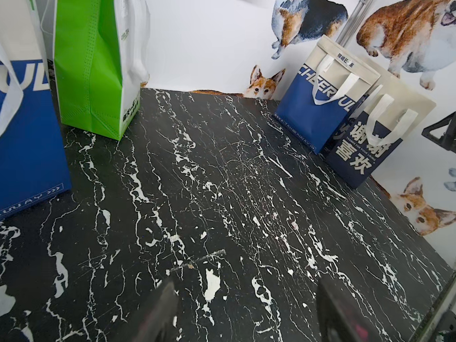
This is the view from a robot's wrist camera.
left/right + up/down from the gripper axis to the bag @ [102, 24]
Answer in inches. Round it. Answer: left: 8 in, up: 4 in
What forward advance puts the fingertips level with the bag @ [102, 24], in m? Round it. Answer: 0.28 m
